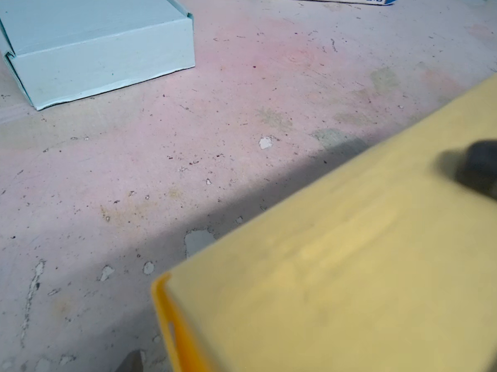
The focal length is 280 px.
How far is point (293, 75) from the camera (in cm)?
28.8
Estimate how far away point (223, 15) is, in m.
0.35
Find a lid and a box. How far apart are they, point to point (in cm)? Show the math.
Lid: at (59, 17), depth ≈ 23.7 cm
Box: at (89, 39), depth ≈ 22.0 cm
Gap in the image plane ≈ 4.3 cm
Depth gap = 23.7 - 22.0 = 1.7 cm
Total distance = √(gap in the image plane² + depth gap²) = √(4.3² + 1.7²) = 4.6 cm
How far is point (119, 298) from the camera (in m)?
0.15
